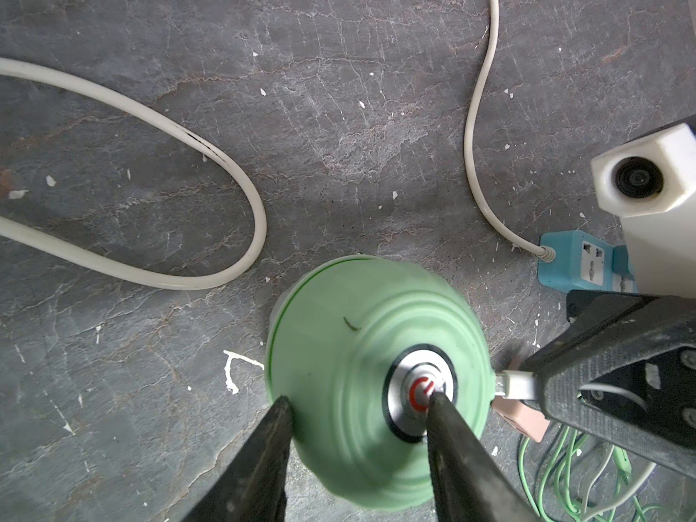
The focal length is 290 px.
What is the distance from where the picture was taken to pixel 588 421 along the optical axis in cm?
11.2

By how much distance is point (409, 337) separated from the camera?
0.317 feet

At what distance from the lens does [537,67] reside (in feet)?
0.958

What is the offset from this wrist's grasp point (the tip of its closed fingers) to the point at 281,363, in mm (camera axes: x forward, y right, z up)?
(11, -28, 12)

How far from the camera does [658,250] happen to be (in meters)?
0.139

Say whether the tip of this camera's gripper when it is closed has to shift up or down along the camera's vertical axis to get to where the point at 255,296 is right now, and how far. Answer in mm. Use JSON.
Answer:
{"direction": "up", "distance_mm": 26}

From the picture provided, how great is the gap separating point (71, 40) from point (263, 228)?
136mm

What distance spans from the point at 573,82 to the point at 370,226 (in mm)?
306

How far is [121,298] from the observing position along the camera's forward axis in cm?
16.5

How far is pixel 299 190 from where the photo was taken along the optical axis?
0.200m

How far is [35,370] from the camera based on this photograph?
15.3 cm

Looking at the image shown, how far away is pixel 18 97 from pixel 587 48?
510 mm

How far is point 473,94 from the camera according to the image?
258 mm

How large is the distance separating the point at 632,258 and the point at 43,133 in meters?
0.319

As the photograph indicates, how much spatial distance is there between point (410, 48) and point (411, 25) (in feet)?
0.067

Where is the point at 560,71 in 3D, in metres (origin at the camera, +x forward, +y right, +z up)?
(0.306, 0.237, 0.197)

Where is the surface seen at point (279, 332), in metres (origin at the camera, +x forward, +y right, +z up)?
(0.114, -0.026, -0.025)

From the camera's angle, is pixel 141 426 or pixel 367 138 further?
pixel 367 138

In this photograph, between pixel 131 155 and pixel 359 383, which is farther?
pixel 131 155

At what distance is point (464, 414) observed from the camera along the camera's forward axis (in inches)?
4.16

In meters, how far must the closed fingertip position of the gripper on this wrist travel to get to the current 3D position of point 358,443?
0.008

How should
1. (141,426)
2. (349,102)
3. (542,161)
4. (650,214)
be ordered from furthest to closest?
(542,161) > (349,102) > (141,426) > (650,214)

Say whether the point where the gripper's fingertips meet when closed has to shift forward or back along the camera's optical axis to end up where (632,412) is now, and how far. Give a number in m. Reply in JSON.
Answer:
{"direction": "forward", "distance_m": 0.022}

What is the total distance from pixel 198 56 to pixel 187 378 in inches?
7.17

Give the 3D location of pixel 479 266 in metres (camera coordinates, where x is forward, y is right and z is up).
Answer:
(0.252, 0.116, -0.004)

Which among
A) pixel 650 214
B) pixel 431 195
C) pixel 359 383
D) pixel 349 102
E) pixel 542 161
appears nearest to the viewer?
pixel 359 383
